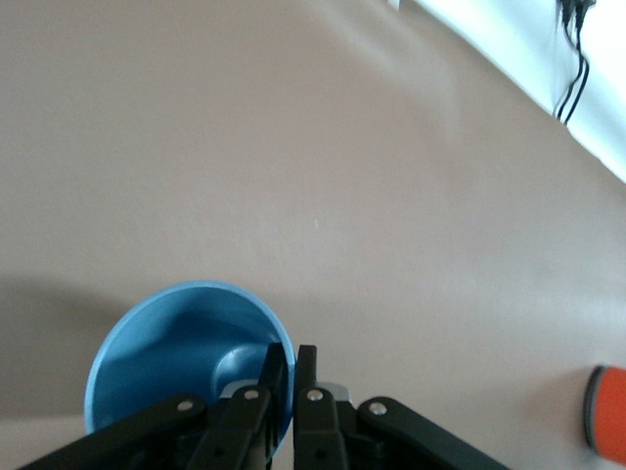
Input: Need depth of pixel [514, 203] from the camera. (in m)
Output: 0.581 meters.
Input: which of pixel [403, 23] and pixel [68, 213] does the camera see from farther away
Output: Pixel [403, 23].
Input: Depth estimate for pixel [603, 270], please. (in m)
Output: 0.817 meters.
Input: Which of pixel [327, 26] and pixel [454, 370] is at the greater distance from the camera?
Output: Pixel [454, 370].
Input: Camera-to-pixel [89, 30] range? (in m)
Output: 0.244 meters.
